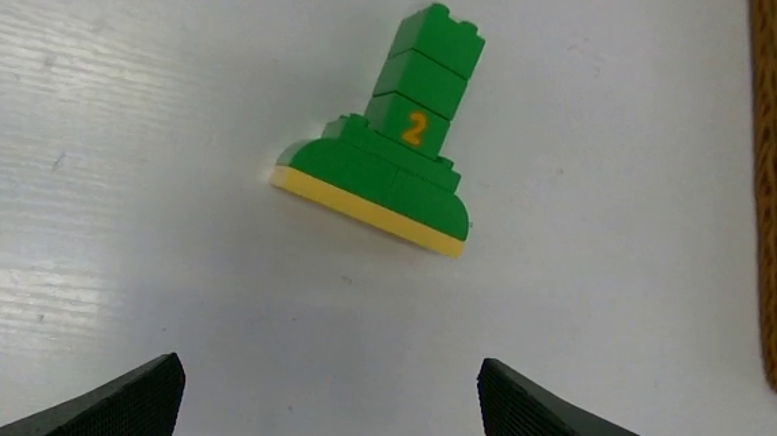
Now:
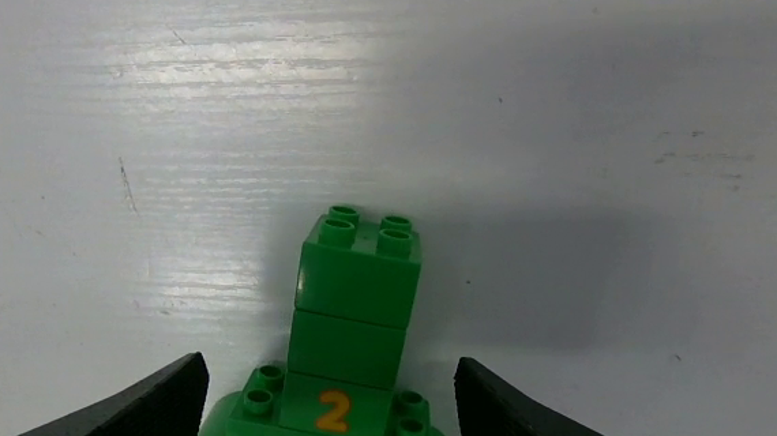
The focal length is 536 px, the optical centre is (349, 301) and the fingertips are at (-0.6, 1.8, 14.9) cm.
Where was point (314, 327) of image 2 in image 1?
[419, 64]
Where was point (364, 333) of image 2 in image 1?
[446, 76]
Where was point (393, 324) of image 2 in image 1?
[462, 75]
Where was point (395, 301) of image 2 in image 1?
[467, 59]
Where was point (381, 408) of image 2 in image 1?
[440, 133]
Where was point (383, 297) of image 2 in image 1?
[462, 55]
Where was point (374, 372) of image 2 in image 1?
[444, 106]
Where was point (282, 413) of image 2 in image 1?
[381, 122]
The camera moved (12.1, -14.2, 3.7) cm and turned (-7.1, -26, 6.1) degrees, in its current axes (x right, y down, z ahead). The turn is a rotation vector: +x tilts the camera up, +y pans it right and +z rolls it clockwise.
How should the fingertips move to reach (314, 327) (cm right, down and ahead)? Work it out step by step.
Match in image 1: (419, 64)
Lens distortion: small
With the camera's turn undone = (419, 64) rotated by (7.1, 26, -6.1) degrees = (680, -98)
Disparity in y = -98 - 327 = -425 px
Pixels from centre = -98 - 301 = -399 px
Depth = (focal length * move down - pixels from centre * move ahead) / disparity = (536 * (-14.2) - (-399) * 3.7) / (-425) = (-7611.2 - (-1476.3)) / (-425) = -6134.9 / (-425) = 14.4 cm
Right of the camera = (x - centre x) * depth / focal length = (314 - 349) * 14.4 / 536 = -0.9 cm
Down from the camera = (y - centre y) * depth / focal length = (327 - 301) * 14.4 / 536 = 0.7 cm
From the fingertips = (right, down, depth) - fingertips = (-0.9, 0.7, 14.4) - (-0.6, 1.8, 14.9) = (-0.3, -1.1, -0.5) cm
If I closed now, would that point be between the fingertips? maybe
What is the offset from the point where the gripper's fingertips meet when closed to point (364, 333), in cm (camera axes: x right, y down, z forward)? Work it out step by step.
Match in image 1: (446, 76)
Lens distortion: small
With the camera's turn undone = (446, 76) rotated by (7.1, 26, -6.1) degrees = (722, -96)
Disparity in y = -96 - 333 = -429 px
Pixels from centre = -96 - 301 = -397 px
Depth = (focal length * move down - pixels from centre * move ahead) / disparity = (536 * (-14.2) - (-397) * 3.7) / (-429) = (-7611.2 - (-1468.9)) / (-429) = -6142.3 / (-429) = 14.3 cm
Right of the camera = (x - centre x) * depth / focal length = (364 - 349) * 14.3 / 536 = 0.4 cm
Down from the camera = (y - centre y) * depth / focal length = (333 - 301) * 14.3 / 536 = 0.9 cm
From the fingertips = (right, down, depth) - fingertips = (0.4, 0.9, 14.3) - (-0.6, 1.8, 14.9) = (1.0, -0.9, -0.6) cm
If I closed now, would that point be between the fingertips? maybe
